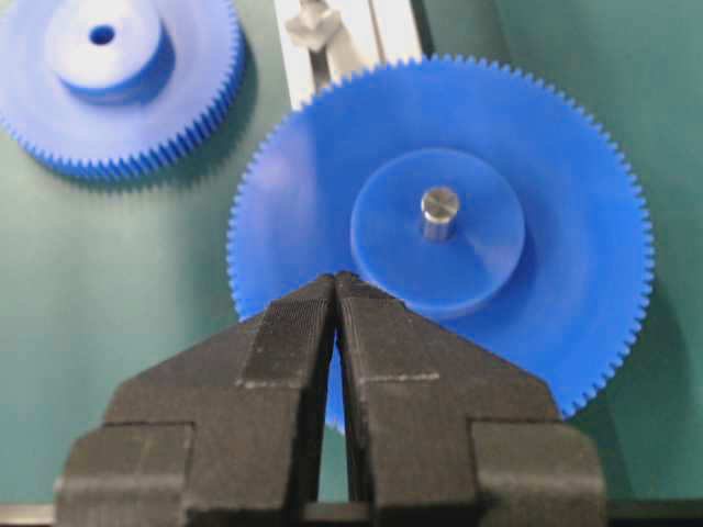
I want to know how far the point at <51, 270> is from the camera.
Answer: 316 mm.
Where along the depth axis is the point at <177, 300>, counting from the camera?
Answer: 307 mm.
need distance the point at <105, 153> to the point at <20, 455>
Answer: 132 mm.
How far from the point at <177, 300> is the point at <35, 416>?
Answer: 74 mm.
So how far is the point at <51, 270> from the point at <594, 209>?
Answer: 228 mm.
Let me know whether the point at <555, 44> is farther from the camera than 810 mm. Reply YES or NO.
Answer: NO.
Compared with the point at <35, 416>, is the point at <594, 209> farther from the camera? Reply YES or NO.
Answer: NO.
